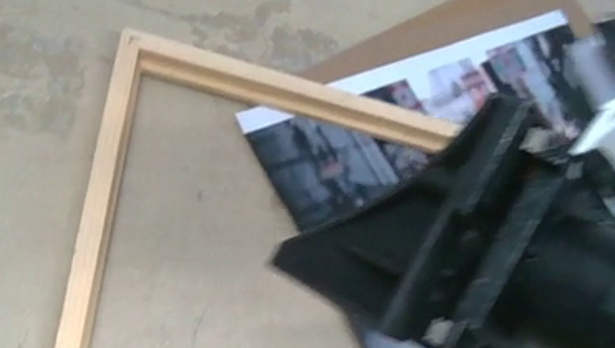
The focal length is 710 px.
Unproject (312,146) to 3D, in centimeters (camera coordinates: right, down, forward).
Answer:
(0.3, -2.0, 54.9)

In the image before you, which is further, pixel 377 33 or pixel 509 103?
pixel 377 33

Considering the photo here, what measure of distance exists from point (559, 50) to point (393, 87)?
20.9 cm

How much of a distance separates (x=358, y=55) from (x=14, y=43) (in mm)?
273

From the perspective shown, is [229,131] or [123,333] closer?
[123,333]

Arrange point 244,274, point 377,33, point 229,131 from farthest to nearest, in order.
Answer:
point 377,33
point 229,131
point 244,274

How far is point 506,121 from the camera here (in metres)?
0.265

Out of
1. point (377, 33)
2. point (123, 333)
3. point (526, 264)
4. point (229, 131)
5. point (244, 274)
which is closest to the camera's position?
point (526, 264)

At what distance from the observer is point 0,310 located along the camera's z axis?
410 millimetres

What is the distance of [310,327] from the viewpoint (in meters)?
0.486

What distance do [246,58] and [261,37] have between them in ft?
0.084

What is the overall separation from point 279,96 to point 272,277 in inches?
5.76

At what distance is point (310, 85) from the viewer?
1.858ft

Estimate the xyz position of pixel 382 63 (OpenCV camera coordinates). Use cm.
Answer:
(6.2, -9.1, 62.0)

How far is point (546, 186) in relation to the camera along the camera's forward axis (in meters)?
0.265

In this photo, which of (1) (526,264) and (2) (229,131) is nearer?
(1) (526,264)

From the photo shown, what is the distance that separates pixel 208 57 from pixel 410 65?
184 mm

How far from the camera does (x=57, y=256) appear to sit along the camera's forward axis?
0.438 metres

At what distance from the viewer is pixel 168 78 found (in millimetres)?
530

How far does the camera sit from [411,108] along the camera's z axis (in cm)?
60.9

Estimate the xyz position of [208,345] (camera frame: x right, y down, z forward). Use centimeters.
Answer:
(-6.5, 11.1, 45.1)

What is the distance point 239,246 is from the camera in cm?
49.3
